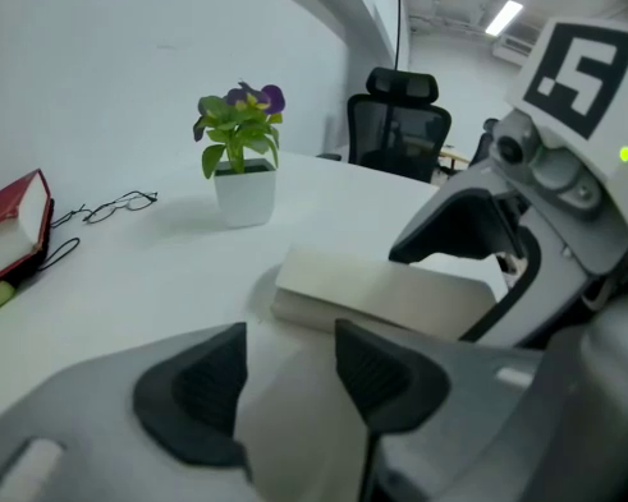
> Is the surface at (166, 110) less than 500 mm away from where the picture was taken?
Yes.
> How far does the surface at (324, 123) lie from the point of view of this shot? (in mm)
Roughly 871 mm.
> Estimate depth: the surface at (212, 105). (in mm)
Roughly 135 mm.
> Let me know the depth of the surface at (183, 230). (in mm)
Roughly 199 mm.
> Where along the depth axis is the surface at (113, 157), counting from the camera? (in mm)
Roughly 212 mm.
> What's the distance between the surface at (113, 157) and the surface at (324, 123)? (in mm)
Roughly 928 mm.
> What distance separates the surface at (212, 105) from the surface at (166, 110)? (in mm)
Roughly 280 mm.
